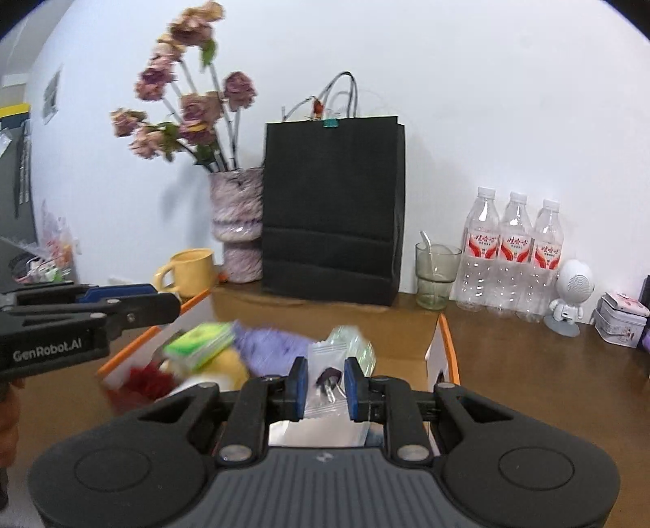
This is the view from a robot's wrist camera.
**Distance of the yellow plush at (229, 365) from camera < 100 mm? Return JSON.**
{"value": false}

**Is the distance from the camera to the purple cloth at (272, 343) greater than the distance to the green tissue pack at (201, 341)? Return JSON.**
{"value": true}

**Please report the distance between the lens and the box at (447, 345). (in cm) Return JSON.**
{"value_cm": 29.7}

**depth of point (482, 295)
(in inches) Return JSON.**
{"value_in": 20.4}

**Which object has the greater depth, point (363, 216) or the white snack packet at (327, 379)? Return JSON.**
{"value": "point (363, 216)"}

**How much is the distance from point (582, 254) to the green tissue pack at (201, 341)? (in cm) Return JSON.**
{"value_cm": 65.4}

